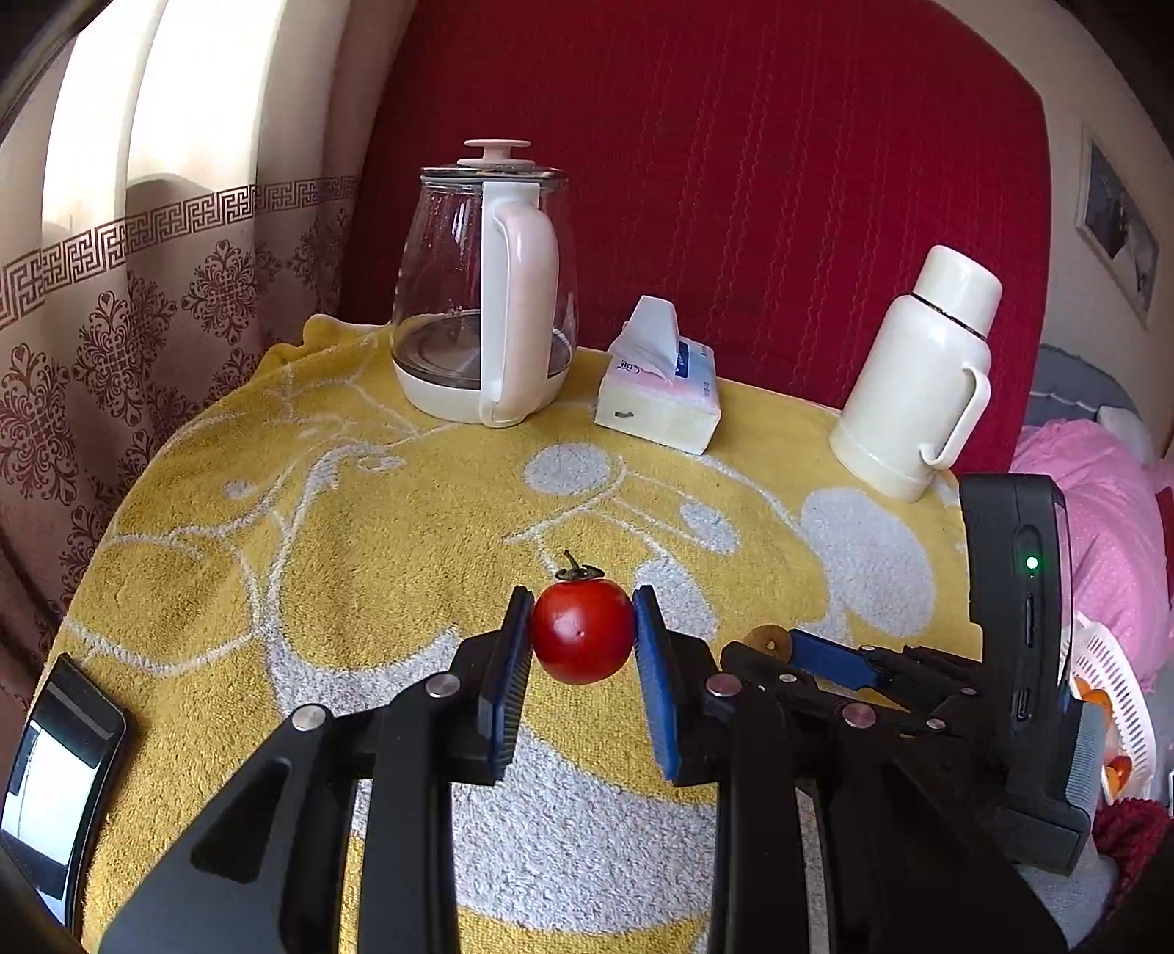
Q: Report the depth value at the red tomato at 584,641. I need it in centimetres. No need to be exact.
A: Looks like 11 cm.
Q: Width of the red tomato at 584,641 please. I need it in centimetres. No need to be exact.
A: Approximately 3 cm.
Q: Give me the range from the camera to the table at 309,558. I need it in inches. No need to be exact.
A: Roughly 8 in from the viewpoint.
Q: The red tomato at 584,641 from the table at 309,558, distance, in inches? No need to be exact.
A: Around 6 in.
